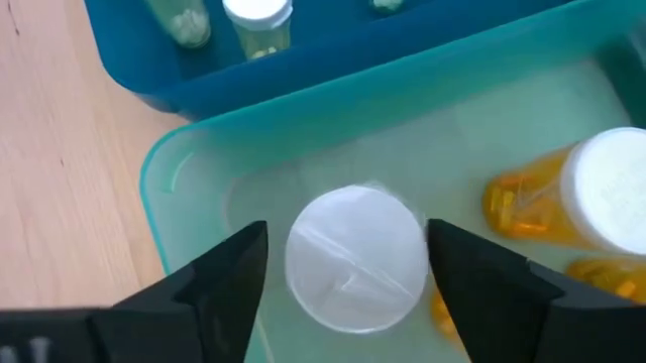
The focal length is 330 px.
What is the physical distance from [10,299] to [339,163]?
178 millimetres

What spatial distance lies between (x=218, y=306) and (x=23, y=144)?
183 mm

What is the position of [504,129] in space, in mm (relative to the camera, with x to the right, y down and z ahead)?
(104, -28, 184)

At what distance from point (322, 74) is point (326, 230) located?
0.201ft

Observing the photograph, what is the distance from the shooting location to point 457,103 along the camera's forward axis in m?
0.18

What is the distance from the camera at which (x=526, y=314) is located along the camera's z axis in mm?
62

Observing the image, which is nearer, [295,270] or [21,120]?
[295,270]

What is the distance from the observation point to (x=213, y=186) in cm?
17.4

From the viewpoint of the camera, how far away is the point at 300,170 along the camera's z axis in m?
0.18

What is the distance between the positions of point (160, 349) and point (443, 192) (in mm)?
160

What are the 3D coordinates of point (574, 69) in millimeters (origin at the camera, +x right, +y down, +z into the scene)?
(149, -65, 189)

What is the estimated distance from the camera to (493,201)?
168mm

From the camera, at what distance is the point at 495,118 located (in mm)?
185

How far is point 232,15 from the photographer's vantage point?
124 mm

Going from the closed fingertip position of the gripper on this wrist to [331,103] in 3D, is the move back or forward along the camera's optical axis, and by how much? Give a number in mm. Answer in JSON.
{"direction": "forward", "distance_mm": 24}

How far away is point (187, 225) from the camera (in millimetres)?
170

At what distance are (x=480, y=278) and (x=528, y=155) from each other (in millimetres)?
137

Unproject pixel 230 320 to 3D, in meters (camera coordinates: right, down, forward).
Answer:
(-0.020, 0.030, 0.070)

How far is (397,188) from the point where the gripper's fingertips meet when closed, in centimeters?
7.5

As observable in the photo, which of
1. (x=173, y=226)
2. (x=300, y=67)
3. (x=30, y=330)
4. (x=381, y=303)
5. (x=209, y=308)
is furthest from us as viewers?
(x=173, y=226)

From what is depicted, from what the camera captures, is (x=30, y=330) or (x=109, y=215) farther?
(x=109, y=215)

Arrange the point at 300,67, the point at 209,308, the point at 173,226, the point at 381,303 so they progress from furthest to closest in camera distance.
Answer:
the point at 173,226 > the point at 300,67 > the point at 381,303 > the point at 209,308

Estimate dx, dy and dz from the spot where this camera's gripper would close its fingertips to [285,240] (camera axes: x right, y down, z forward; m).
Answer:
(-0.030, 0.014, 0.062)

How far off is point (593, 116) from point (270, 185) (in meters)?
0.19

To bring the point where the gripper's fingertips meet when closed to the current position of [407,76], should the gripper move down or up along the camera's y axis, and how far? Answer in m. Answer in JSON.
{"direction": "up", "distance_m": 0.060}

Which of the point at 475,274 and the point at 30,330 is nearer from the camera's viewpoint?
the point at 30,330

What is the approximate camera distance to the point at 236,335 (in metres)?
0.07
